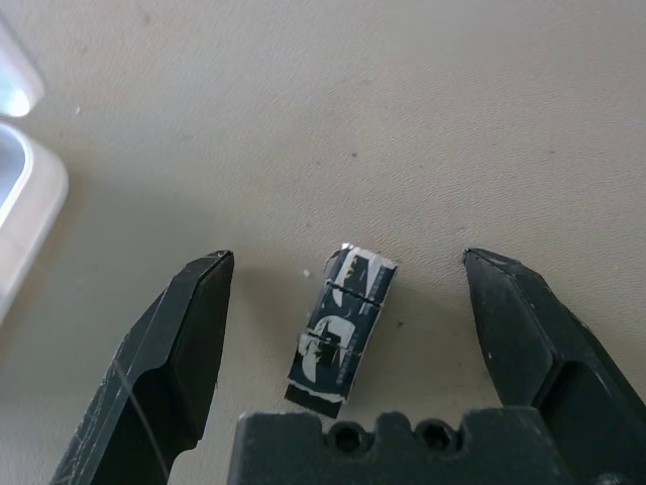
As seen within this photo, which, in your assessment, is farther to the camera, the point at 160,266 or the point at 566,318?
the point at 160,266

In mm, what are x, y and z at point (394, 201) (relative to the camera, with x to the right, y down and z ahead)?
(26, -13, 133)

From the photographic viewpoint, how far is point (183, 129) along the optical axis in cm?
14.3

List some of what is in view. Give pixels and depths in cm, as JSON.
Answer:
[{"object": "table", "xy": [404, 112], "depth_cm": 14.1}]

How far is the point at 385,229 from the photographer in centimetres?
13.1

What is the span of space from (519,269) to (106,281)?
12.3 centimetres

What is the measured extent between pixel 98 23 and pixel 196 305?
135 millimetres

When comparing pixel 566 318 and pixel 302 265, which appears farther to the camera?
pixel 302 265

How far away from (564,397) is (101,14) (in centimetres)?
20.1

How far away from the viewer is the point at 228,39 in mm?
152

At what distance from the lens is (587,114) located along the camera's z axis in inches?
5.41

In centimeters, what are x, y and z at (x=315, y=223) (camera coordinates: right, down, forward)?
(-0.1, -0.6, 13.1)

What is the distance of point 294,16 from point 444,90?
0.212ft

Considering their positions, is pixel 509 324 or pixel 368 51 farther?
pixel 368 51

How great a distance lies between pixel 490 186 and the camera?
132 millimetres

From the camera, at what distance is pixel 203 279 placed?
10.3cm

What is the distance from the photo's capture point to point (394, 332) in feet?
0.407

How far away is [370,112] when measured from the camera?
14.1 centimetres
